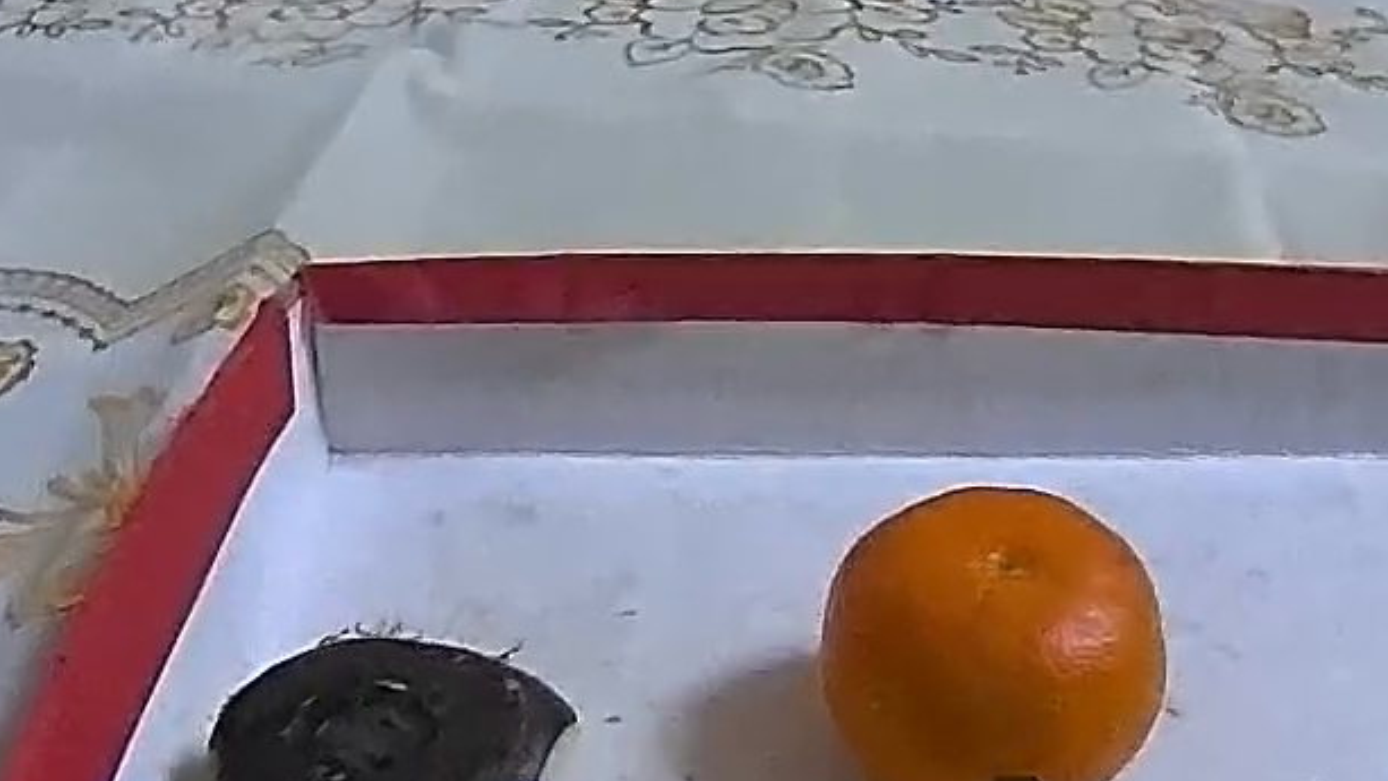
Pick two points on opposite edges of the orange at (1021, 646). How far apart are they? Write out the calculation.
Physical span: about 4.2 cm
Edge pixels: (820, 674), (1160, 627)
Span in the image = sqrt((1160 - 820)^2 + (674 - 627)^2) = 343 px
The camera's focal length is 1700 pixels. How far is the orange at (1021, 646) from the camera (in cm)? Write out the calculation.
Distance = focal length * physical span / span in the image = 1700 * 4.2 / 343 = 20.8 cm
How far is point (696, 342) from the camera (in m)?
0.261
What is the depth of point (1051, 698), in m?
0.193
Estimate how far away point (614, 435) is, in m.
0.267
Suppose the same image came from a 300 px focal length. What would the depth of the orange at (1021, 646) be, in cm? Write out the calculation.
Distance = focal length * physical span / span in the image = 300 * 4.2 / 343 = 3.7 cm
